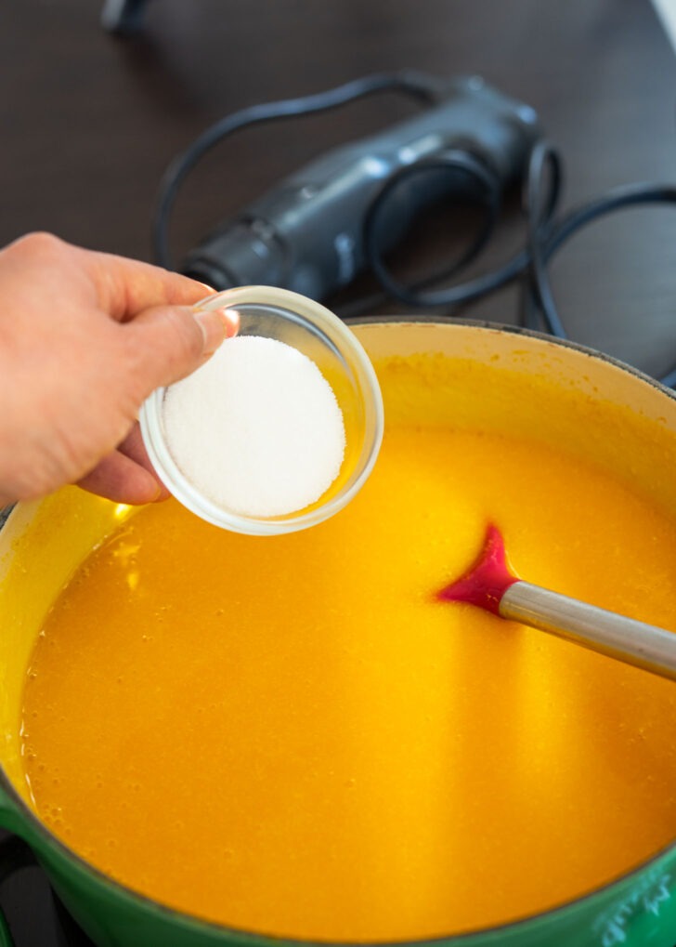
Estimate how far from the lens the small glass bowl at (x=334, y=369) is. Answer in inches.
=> 22
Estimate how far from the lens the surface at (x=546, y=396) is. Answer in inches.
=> 24
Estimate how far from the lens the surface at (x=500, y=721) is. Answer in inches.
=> 22
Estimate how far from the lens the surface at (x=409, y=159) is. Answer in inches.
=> 31
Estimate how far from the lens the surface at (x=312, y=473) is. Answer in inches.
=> 21
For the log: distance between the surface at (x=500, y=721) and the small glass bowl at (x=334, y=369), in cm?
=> 14
